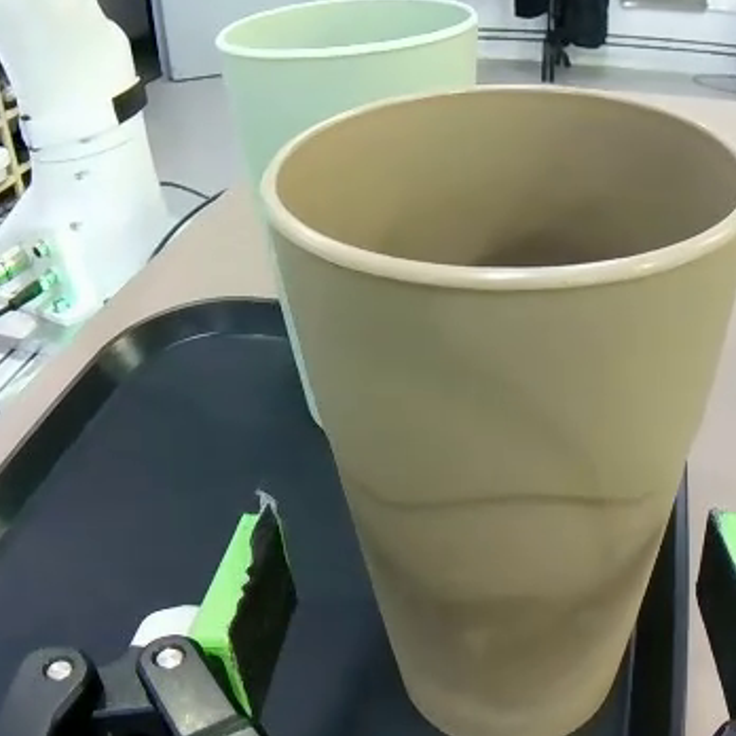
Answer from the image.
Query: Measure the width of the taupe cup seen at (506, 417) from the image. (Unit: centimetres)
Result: Close to 7.0 cm.
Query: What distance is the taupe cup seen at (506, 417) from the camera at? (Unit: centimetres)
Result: Approximately 10.8 cm.
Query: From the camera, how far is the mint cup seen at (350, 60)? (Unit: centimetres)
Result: Looks like 20.1 cm.
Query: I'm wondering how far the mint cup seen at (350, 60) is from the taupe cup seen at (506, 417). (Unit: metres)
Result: I'd say 0.131 m.
